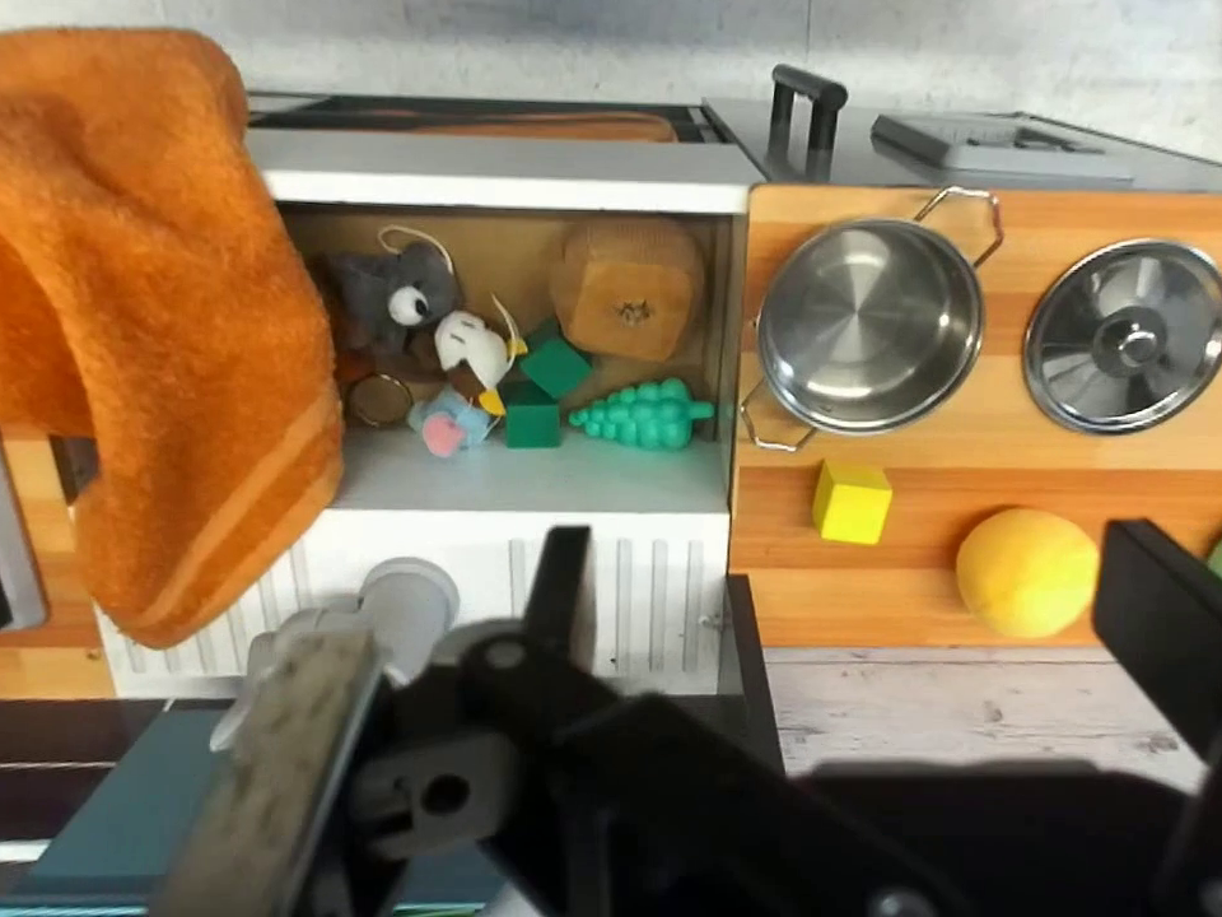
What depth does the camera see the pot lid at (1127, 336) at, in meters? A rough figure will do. about 0.43m
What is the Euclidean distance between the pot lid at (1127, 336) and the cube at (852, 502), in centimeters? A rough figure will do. about 15cm
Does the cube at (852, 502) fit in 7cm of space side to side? yes
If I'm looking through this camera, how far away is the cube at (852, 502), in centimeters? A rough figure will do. about 44cm
